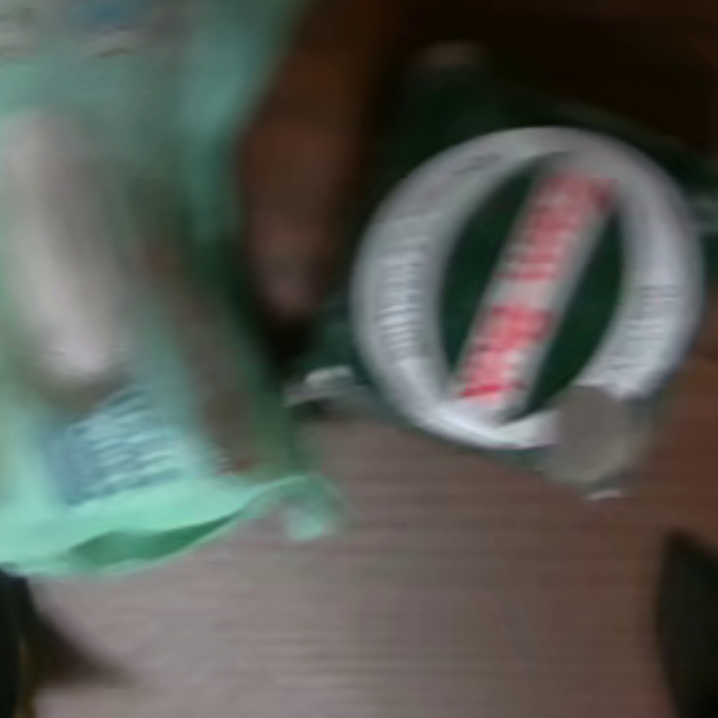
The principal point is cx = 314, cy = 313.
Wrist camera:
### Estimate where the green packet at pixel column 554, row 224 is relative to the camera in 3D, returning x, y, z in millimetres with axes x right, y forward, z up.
[40, 143, 15]

